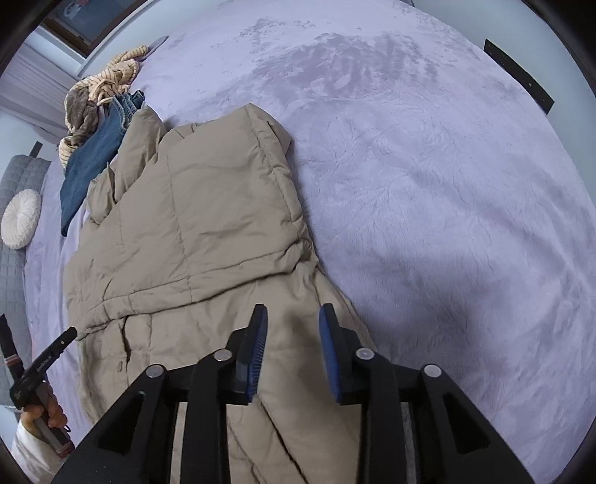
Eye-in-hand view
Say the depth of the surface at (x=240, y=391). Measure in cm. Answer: 6.5
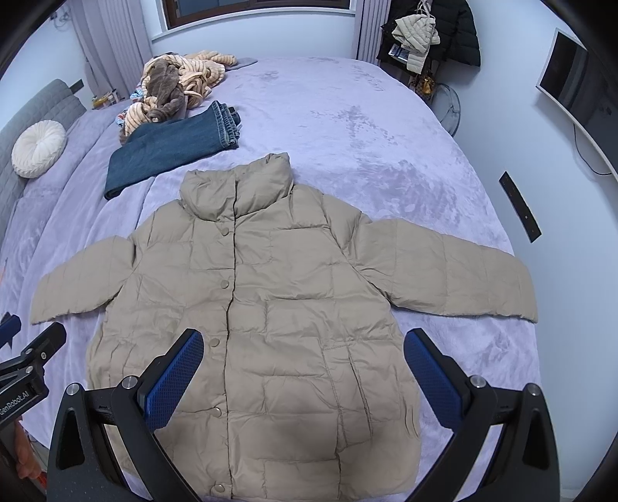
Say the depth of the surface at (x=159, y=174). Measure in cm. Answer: 52.9
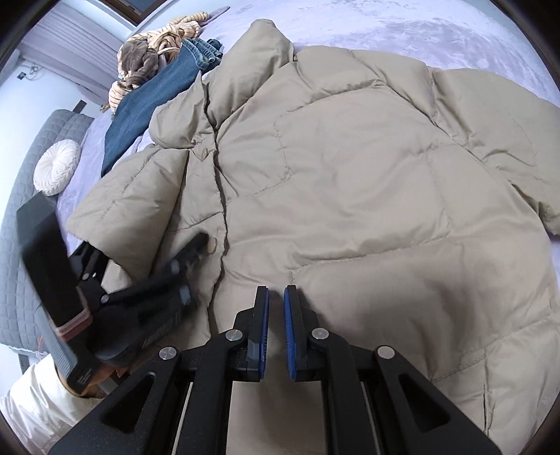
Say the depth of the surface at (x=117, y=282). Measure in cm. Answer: 14.5
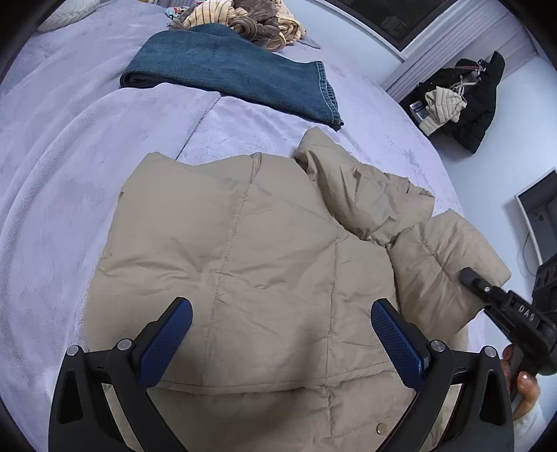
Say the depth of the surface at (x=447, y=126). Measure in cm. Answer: 106.4
